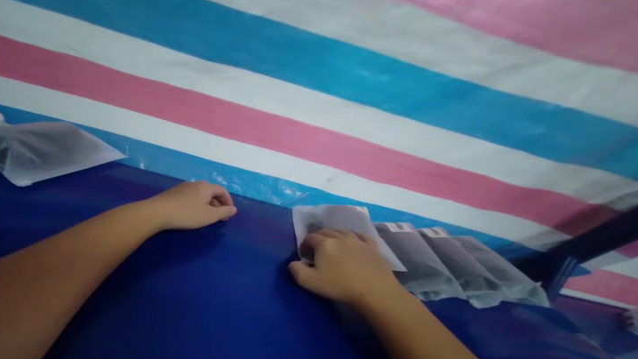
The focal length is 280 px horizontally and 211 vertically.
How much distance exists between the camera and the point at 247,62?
41.3cm

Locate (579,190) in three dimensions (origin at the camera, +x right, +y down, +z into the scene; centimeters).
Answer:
(39.2, 3.8, 57.7)

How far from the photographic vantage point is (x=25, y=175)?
0.860ft

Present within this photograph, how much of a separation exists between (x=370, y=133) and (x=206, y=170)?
276 millimetres

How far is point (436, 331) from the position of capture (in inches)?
9.49

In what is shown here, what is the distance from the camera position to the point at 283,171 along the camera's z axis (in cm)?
52.4

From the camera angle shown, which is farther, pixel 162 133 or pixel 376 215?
pixel 376 215

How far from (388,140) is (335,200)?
0.488ft

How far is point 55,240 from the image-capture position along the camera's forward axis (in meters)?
0.160

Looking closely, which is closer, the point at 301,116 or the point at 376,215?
the point at 301,116

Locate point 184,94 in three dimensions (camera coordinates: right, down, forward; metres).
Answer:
(-0.201, -0.168, 0.423)

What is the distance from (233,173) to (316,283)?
316 mm

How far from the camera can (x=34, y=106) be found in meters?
0.393

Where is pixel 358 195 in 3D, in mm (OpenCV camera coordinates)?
(67, 41, 554)

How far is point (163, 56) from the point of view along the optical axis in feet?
1.307

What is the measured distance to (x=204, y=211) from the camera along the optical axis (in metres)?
0.289

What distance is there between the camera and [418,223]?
61.0cm

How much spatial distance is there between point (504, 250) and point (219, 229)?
0.527m

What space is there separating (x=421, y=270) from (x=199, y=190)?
30.8 centimetres

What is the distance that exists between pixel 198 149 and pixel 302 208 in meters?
0.231
